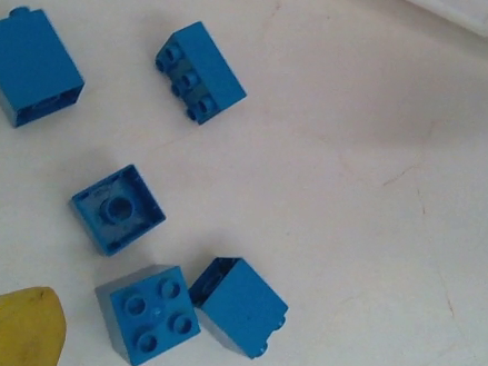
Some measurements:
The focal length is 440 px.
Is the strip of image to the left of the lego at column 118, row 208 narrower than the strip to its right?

yes

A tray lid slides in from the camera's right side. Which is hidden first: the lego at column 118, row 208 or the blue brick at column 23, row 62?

the lego

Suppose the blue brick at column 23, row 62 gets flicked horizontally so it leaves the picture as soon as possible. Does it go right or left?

left

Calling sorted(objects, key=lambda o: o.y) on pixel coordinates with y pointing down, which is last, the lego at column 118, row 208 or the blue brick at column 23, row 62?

the lego

